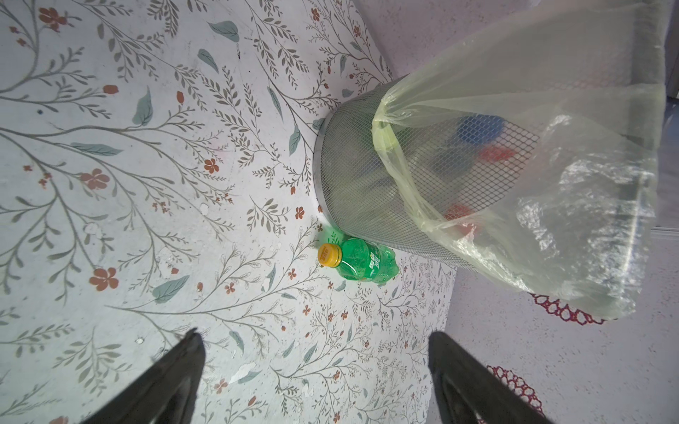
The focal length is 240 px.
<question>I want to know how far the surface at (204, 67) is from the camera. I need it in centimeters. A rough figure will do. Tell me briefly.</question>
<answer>In this image, the depth of the surface at (204, 67) is roughly 23 cm.</answer>
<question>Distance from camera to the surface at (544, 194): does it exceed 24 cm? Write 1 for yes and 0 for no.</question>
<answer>0</answer>
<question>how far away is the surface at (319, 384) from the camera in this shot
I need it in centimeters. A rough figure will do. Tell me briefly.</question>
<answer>The surface at (319, 384) has a depth from the camera of 37 cm.</answer>
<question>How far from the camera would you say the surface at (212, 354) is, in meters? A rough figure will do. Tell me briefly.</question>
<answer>From where the picture was taken, the surface at (212, 354) is about 0.26 m away.</answer>
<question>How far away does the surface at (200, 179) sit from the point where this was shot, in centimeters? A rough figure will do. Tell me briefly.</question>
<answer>Relative to the camera, the surface at (200, 179) sits at a depth of 24 cm.</answer>
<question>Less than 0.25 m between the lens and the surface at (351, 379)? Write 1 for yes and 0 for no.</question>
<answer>0</answer>
